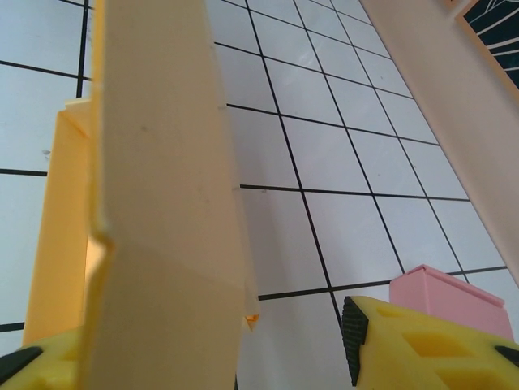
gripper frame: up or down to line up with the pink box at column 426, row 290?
It's down.

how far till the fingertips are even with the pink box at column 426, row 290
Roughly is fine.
Around 14cm forward.

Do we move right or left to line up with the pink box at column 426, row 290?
The answer is right.

